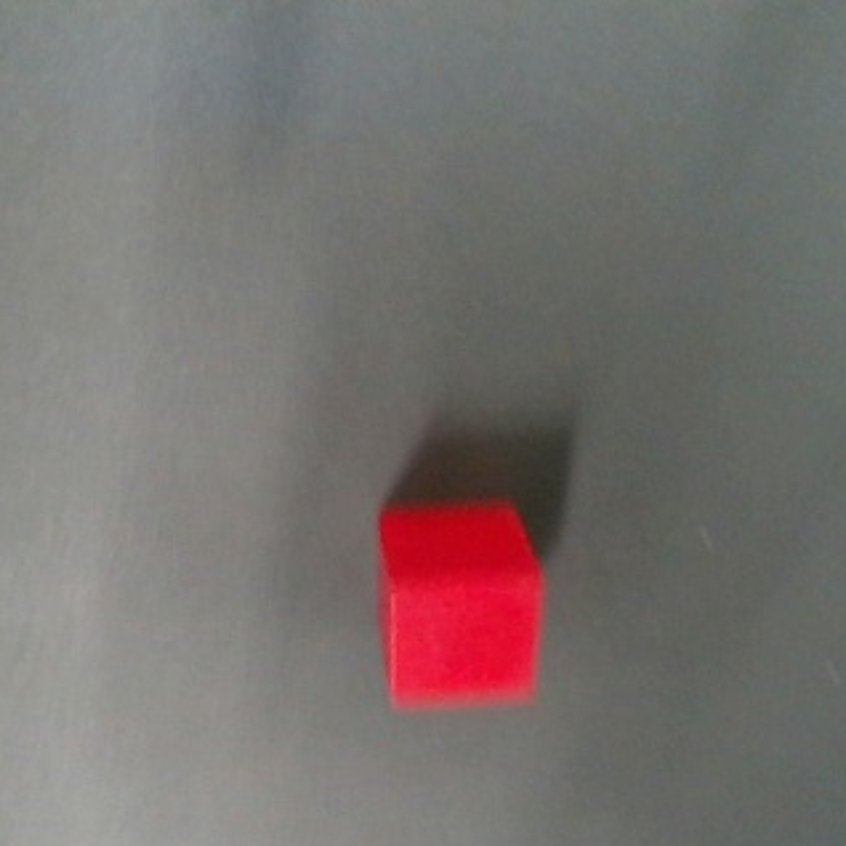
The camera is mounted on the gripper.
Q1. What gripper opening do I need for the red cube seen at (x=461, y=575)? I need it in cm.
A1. Around 3.7cm

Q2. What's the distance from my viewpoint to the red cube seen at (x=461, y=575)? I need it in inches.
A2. Around 9.3in

